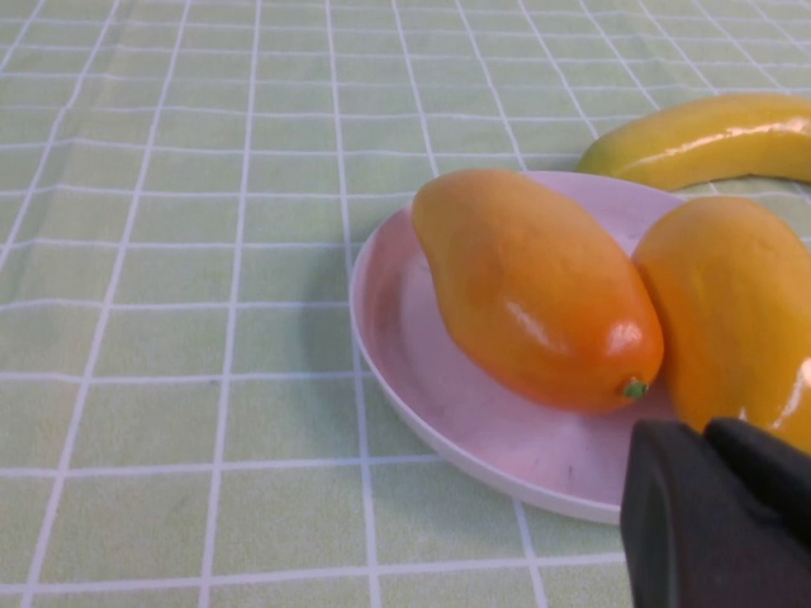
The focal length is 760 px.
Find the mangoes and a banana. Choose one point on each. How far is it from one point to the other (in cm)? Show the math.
Mangoes: at (532, 298), depth ≈ 23.9 cm
Banana: at (710, 133), depth ≈ 38.8 cm
Offset in the image plane ≈ 14.3 cm
Depth offset = 38.8 - 23.9 = 14.9 cm
Straight-line distance = √(offset in the image plane² + depth offset²) = √(14.3² + 14.9²) = 20.7 cm
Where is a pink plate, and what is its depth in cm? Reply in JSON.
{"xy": [418, 367], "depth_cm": 29.1}
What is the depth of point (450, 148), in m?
0.42
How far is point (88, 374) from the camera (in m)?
0.28
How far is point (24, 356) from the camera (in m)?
0.29
